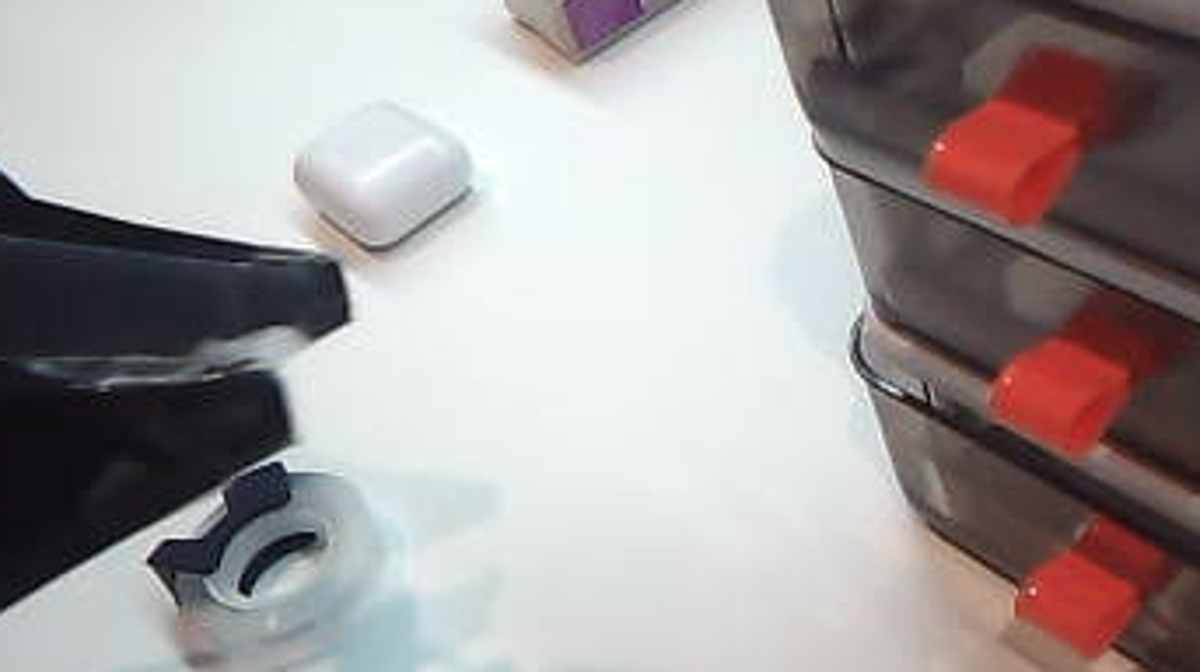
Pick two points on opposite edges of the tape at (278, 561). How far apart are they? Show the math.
Physical span ≈ 5.1 cm
Edge pixels: (172, 597), (378, 528)
Span in pixels = sqrt((378 - 172)^2 + (597 - 528)^2) = 217 px
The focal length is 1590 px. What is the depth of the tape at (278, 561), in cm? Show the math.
Distance = focal length * physical span / span in pixels = 1590 * 5.1 / 217 = 37.4 cm
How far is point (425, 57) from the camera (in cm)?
55.6
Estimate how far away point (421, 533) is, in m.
0.390
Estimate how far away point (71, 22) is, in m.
0.676
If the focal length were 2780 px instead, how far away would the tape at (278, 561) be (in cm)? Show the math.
Distance = focal length * physical span / span in pixels = 2780 * 5.1 / 217 = 65.3 cm
